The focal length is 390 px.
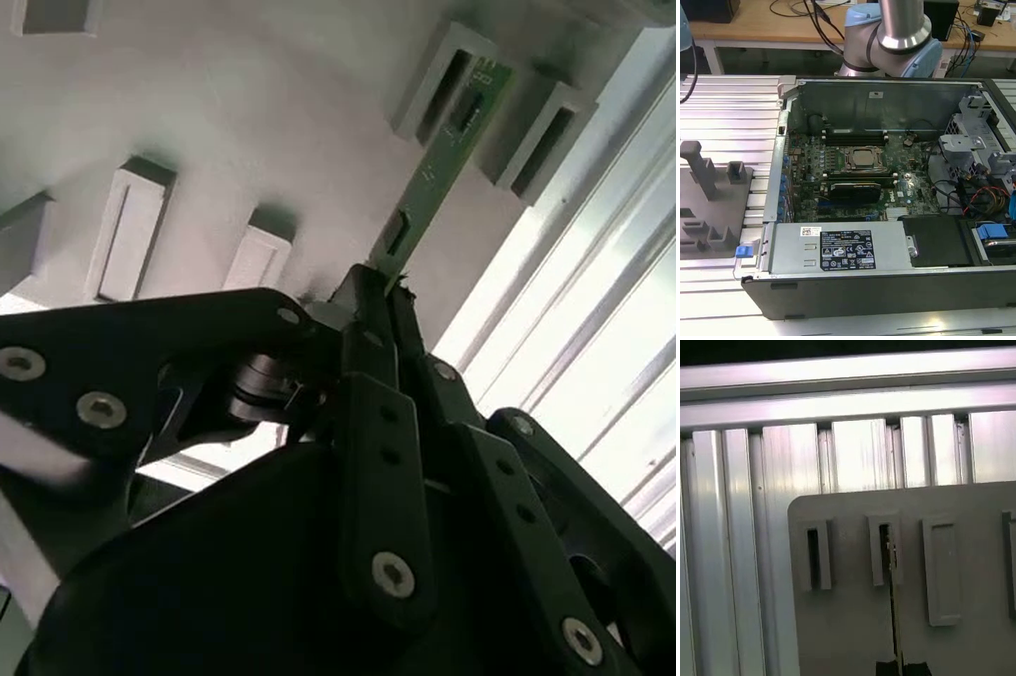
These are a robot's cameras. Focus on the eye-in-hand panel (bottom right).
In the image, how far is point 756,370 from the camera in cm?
23.1

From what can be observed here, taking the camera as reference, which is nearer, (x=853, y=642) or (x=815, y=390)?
(x=853, y=642)

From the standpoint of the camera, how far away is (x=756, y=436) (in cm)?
23.4

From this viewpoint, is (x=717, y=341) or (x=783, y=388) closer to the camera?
(x=783, y=388)

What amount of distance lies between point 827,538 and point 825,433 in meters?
0.066

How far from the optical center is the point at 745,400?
0.235 meters

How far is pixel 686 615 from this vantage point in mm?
228

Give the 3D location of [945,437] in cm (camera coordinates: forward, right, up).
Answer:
(22.5, 5.7, 4.0)

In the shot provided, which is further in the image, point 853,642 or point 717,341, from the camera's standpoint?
point 717,341

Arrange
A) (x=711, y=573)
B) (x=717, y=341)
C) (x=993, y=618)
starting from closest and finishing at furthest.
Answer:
(x=993, y=618) → (x=711, y=573) → (x=717, y=341)

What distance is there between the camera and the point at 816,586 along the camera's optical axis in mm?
209

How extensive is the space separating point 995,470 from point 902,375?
0.252 ft

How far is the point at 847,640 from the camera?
0.214 metres

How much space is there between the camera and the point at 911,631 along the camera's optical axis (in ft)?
0.692

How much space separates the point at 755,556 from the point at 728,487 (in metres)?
0.043

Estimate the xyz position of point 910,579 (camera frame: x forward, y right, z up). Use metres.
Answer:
(0.211, 0.035, -0.039)

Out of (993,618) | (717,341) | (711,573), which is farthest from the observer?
(717,341)

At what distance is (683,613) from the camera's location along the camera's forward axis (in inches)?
9.00

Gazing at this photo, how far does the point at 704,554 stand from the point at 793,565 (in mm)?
56

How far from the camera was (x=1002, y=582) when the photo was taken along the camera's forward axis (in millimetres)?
209

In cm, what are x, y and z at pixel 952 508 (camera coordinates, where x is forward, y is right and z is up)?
(21.3, 5.8, 0.0)

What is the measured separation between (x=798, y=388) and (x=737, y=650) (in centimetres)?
15.6

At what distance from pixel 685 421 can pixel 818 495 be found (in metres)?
0.089
